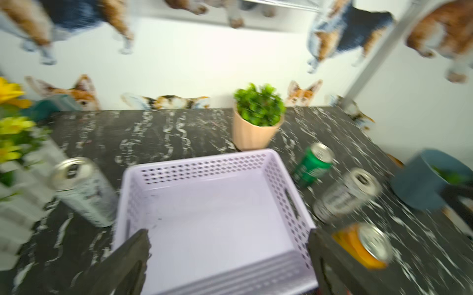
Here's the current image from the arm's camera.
How much length does the silver can @ 357,188 have?
(A) 26 centimetres
(B) 15 centimetres
B

please estimate depth for the blue pot
(A) 44 centimetres
(B) 96 centimetres
A

Depth of the silver can @ 357,188 from the viewer?
(A) 31 centimetres
(B) 22 centimetres
A

